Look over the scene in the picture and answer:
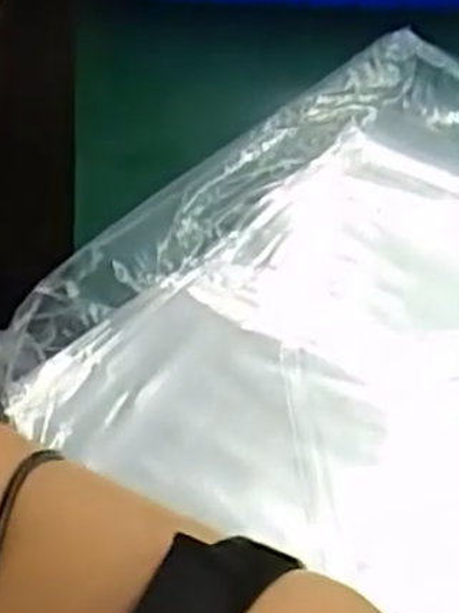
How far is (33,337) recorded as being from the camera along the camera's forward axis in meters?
0.407

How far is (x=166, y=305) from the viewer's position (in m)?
0.417

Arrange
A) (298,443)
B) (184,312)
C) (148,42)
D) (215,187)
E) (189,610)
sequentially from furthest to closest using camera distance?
(148,42)
(215,187)
(184,312)
(298,443)
(189,610)

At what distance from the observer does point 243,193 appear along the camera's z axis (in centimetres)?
48.3

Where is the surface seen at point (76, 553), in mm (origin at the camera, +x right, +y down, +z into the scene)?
(-42, 68, 263)

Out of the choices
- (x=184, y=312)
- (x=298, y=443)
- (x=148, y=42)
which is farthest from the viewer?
(x=148, y=42)

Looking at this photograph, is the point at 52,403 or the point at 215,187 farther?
the point at 215,187

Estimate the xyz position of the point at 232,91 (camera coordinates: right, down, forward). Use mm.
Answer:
(2, -115, 531)

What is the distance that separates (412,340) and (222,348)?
81mm

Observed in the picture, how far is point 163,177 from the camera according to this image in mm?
490

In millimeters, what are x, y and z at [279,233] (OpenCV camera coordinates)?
(24, -34, 453)

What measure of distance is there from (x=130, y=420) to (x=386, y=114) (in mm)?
250

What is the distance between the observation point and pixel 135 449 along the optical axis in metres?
0.369

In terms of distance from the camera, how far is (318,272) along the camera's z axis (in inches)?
16.91

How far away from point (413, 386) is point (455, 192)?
0.450 ft

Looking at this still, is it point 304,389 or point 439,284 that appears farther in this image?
point 439,284

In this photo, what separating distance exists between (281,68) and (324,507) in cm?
27.9

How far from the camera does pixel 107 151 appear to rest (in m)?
0.497

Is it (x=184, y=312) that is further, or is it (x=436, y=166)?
(x=436, y=166)

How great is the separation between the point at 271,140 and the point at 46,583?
30.3 centimetres

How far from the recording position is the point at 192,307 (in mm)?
415

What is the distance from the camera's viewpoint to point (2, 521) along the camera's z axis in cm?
27.1

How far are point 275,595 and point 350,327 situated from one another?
0.175m
